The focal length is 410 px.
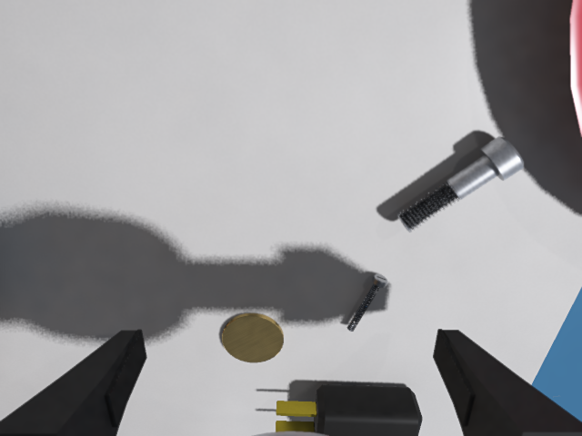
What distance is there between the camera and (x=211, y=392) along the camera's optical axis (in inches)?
7.28

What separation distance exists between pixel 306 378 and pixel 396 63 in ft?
0.433

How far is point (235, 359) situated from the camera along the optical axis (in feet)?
0.577

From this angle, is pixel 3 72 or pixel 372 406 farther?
pixel 372 406

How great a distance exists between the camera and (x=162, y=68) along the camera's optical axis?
124mm

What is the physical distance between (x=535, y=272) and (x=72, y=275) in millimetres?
175

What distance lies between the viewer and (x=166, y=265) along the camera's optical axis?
0.155 m

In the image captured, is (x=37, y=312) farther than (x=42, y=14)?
Yes

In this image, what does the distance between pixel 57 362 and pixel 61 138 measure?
0.101 m

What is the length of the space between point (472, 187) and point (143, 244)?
0.115 m

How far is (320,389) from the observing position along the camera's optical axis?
0.178 m

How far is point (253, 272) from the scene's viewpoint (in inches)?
6.15

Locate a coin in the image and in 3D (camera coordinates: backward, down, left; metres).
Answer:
(253,338), at (-0.168, 0.049, 0.015)

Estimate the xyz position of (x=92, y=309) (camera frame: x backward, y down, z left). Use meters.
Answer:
(-0.164, 0.036, 0.079)

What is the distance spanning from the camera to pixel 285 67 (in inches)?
4.87

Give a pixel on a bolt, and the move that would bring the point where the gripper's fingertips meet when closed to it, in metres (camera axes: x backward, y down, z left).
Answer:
[368, 299], offset (-0.016, -0.012, -0.030)

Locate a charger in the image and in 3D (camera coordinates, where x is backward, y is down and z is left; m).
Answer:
[355,411], at (-0.168, 0.079, -0.026)

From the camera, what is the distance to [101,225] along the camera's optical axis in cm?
14.8

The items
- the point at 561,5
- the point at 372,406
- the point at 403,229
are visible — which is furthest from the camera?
the point at 372,406

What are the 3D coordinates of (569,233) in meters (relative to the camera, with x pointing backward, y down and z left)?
(-0.148, 0.006, -0.100)
